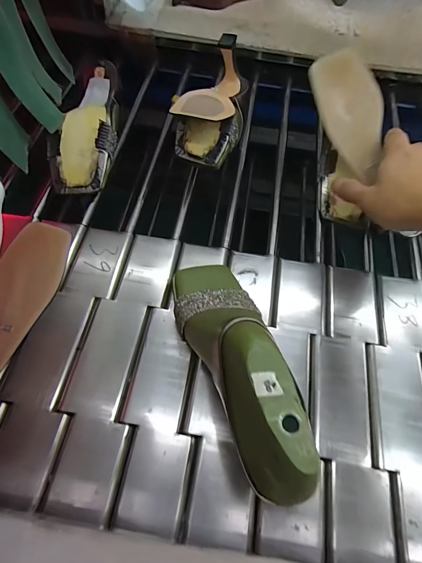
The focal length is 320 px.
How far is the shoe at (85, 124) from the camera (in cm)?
46.4
